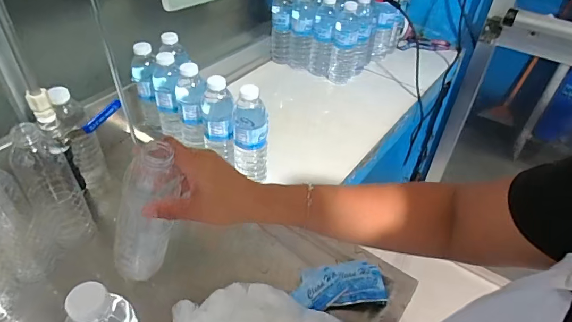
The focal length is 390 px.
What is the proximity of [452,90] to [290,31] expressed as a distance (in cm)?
60.6

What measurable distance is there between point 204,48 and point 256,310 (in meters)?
0.90

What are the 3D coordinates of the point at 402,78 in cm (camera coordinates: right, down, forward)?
(32.1, -22.7, 106.6)

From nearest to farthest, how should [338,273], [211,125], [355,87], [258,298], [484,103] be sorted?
[258,298]
[338,273]
[211,125]
[355,87]
[484,103]

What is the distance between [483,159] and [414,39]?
1.29 m

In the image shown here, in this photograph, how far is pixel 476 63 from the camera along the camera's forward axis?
118.1 cm

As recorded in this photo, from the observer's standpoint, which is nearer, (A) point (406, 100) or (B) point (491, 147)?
(A) point (406, 100)

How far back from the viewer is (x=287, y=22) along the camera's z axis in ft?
3.29

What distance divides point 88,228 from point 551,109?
2.27m

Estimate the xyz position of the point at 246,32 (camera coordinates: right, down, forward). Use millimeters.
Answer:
(-119, -386, 1161)

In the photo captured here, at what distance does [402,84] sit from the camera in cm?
104.8

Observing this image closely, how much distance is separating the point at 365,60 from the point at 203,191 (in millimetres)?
815

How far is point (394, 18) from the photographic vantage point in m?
1.05

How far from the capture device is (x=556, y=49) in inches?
39.96

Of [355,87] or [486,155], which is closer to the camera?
[355,87]

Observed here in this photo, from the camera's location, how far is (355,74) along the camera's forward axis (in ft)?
3.44

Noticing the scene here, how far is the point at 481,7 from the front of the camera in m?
1.10

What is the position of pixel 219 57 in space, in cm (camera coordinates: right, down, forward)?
(-20.5, -32.1, 119.7)

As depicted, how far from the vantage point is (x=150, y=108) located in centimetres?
77.6

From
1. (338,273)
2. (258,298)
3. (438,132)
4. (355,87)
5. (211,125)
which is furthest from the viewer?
(438,132)

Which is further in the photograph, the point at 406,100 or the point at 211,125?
the point at 406,100

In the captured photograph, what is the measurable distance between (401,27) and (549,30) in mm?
395

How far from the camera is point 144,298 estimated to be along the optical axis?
1.710 ft
